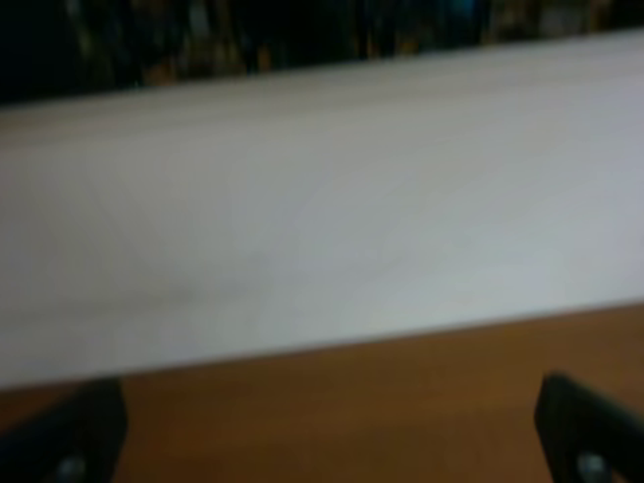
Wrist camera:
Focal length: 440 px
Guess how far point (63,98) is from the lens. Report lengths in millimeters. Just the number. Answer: 483
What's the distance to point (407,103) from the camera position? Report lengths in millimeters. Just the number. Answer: 484
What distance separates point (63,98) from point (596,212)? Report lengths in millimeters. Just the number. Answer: 675
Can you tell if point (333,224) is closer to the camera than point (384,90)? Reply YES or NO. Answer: NO
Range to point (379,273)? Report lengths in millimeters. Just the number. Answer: 607
